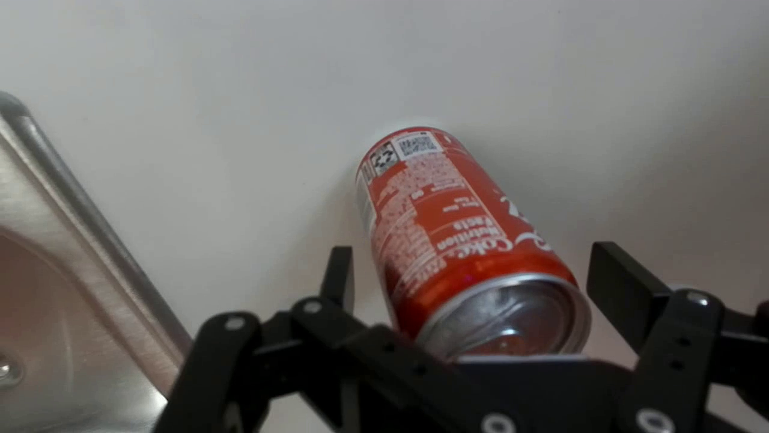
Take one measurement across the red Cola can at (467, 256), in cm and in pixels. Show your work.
Physical span ≈ 5.3 cm
Edge pixels: (393, 320), (519, 212)
Apparent span = sqrt((519 - 393)^2 + (320 - 212)^2) = 166 px
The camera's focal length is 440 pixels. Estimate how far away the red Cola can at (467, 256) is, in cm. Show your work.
Depth = focal length * physical span / apparent span = 440 * 5.3 / 166 = 14.0 cm
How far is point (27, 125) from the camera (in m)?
0.167
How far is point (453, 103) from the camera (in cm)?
19.3
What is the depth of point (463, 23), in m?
0.176
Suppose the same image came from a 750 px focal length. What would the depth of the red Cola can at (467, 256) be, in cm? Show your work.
Depth = focal length * physical span / apparent span = 750 * 5.3 / 166 = 23.9 cm
